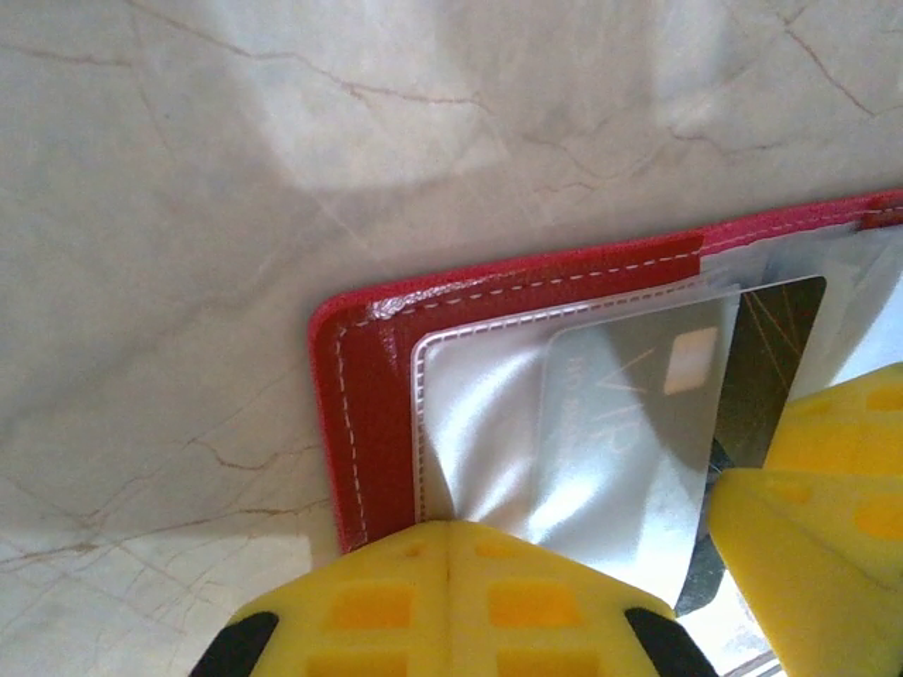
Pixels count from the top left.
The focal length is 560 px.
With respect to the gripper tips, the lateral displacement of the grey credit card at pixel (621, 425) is 2.9 cm right.
